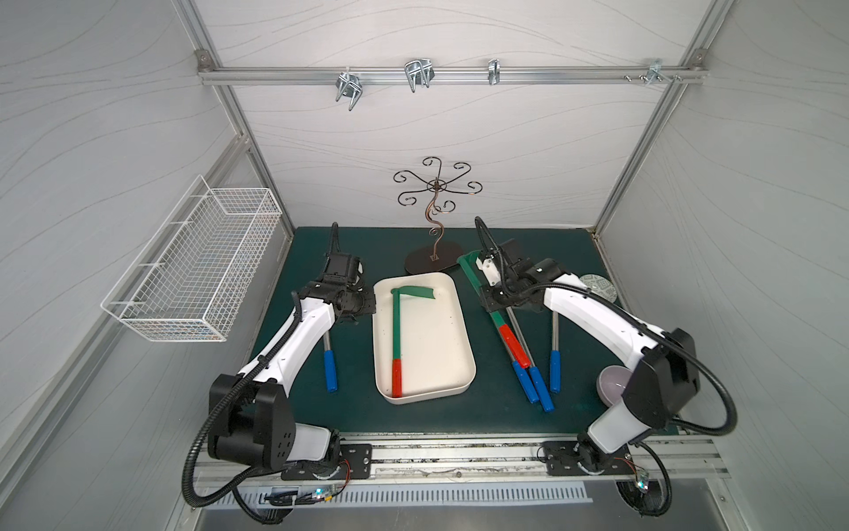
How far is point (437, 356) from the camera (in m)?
0.91
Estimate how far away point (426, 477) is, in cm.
73.4
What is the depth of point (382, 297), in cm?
101.5
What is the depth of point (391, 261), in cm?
112.4
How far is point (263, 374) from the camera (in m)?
0.45
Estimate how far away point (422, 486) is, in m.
0.73
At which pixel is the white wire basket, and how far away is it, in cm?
(220, 237), 77.7 cm
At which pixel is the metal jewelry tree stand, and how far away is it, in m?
(435, 184), 0.909 m
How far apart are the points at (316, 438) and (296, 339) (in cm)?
23.6
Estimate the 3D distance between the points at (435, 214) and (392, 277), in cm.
23.2
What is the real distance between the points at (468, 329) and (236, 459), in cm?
58.7
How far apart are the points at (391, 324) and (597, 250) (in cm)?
79.9
